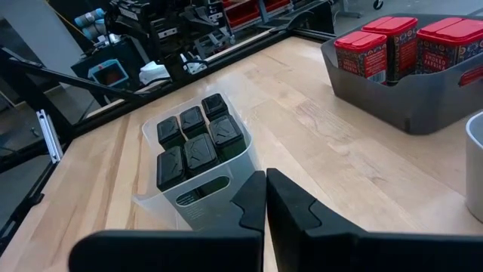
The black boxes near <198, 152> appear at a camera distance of 257 millimeters.
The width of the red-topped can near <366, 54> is 69 millimeters.
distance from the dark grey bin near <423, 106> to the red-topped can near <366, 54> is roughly 106 millimeters
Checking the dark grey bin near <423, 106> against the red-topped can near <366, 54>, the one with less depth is the dark grey bin.
